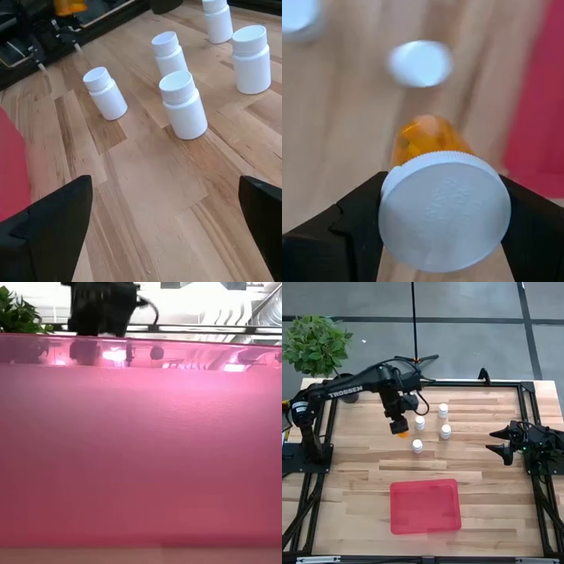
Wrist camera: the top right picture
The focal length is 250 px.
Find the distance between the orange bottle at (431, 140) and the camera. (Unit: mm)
107 millimetres or so.
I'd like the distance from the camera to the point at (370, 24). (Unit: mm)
Somewhere near 252 millimetres.
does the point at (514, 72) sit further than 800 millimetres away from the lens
no
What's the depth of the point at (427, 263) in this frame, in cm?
Close to 8.7 centimetres.
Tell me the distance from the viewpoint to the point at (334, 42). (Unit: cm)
The camera is 24.4 centimetres from the point at (334, 42).
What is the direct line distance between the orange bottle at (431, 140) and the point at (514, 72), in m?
About 0.255 metres apart.
